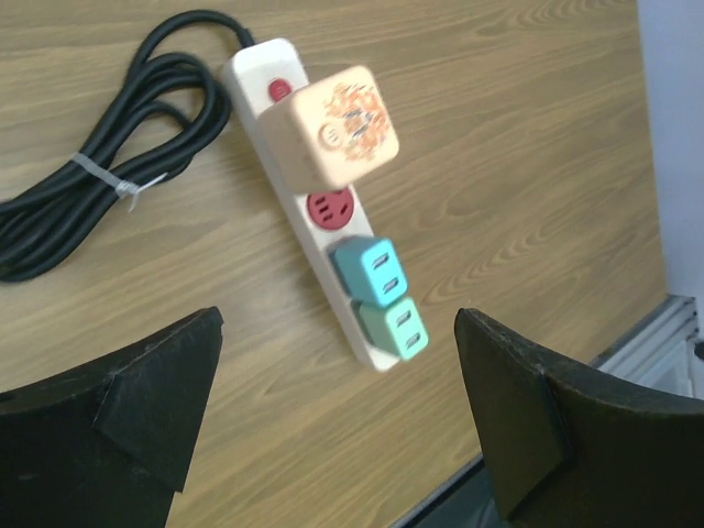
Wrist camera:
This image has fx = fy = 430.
side shift to align with the beige cube located at x=328, y=132: 0.008 m to the left
the beige cube located at x=328, y=132 depth along approach from the fingertips: 0.120 m
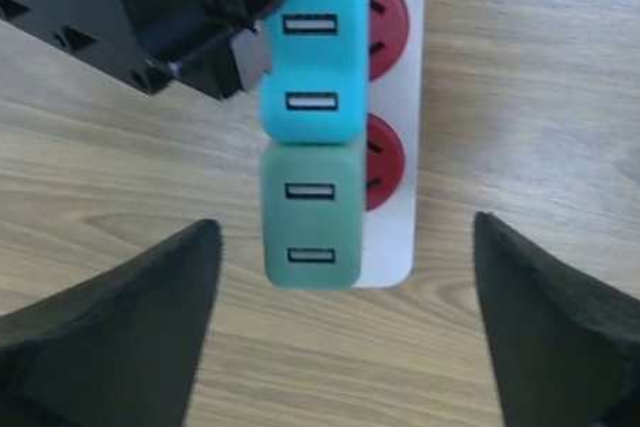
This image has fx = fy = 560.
side shift to align with the teal plug located at x=313, y=183: 0.008 m to the left
the teal plug located at x=313, y=183 depth along approach from the fingertips: 0.007 m
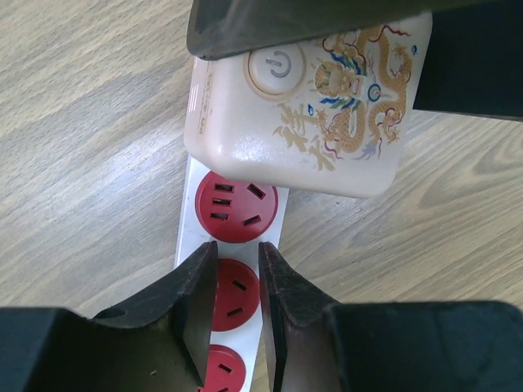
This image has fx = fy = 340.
the socket located at x=235, y=211 depth along approach from the fingertips: 0.012 m
